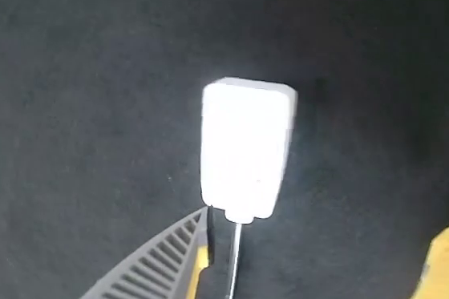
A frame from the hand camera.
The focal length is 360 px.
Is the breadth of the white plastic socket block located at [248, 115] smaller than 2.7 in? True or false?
True

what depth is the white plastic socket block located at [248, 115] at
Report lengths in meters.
About 0.127 m from the camera.

